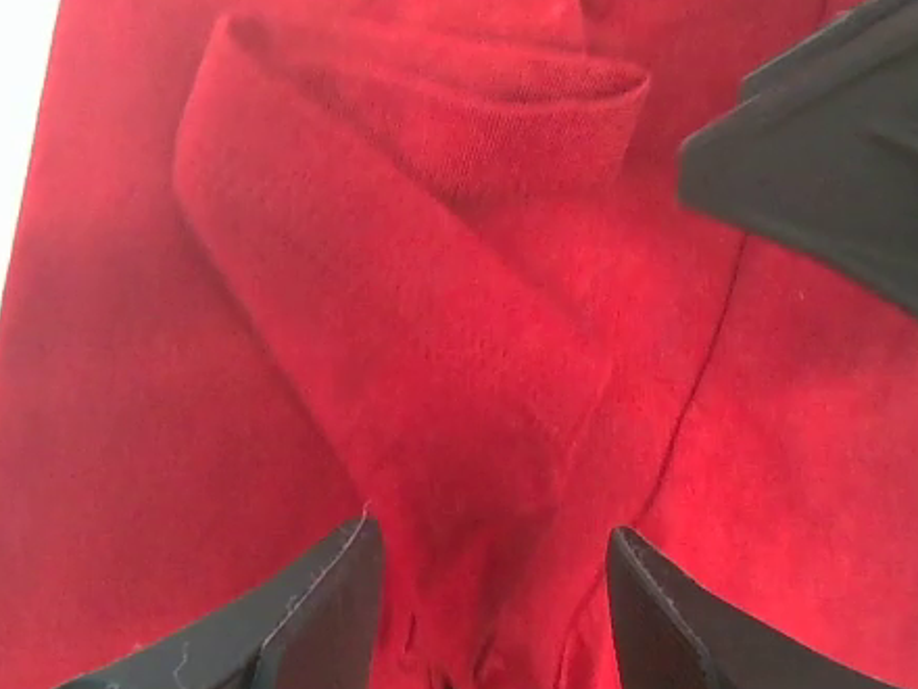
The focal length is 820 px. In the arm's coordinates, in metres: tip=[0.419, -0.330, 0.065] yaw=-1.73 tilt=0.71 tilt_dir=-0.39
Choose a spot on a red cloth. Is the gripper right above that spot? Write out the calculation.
Red cloth: pixel (355, 243)
Spot straight below the gripper: (461, 500)
Gap right in the image ≈ -0.022 m
Gap up in the image ≈ 0.054 m
Image right, in the arm's axes = (cos(yaw), sin(yaw)) = (cos(-1.73), sin(-1.73)) = (-0.159, -0.987)
Image up, in the arm's axes = (-sin(yaw), cos(yaw)) = (0.987, -0.159)
Move = gap right × image right + gap up × image up = -0.022 × (-0.159, -0.987) + 0.054 × (0.987, -0.159) = (0.057, 0.013) m
New position = tip + move = (0.419, -0.330) + (0.057, 0.013) = (0.476, -0.317) m
Distance to move = √(0.057² + 0.013²) = 0.058 m
Lined up (within 0.02 m)? 0.058 ≥ 0.02, so no
